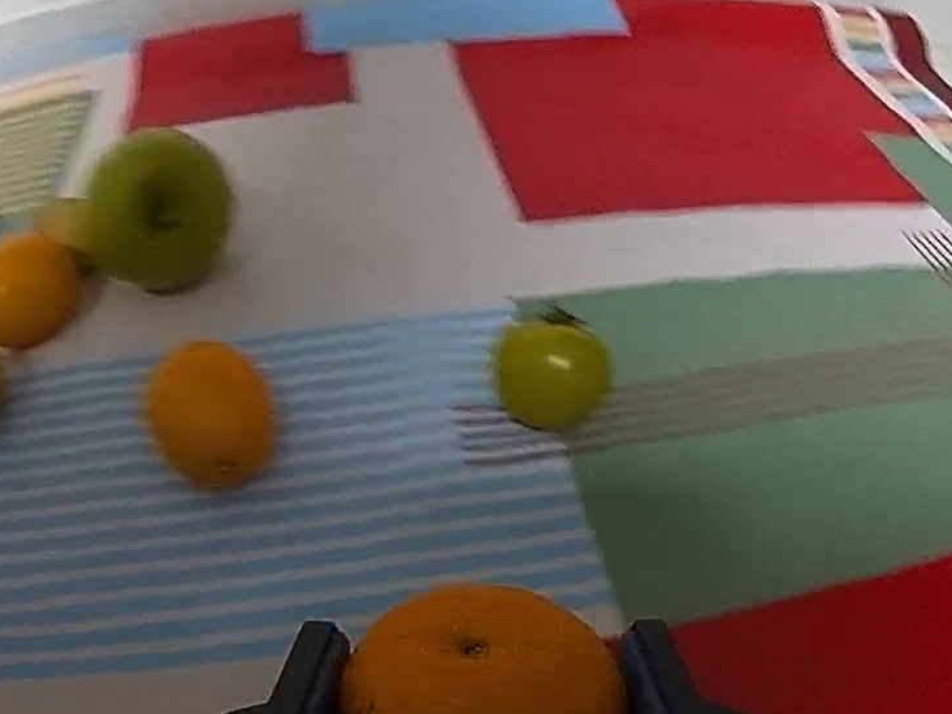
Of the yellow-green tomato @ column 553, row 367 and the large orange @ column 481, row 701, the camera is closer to the large orange.
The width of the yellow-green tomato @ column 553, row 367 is 2.8 cm.
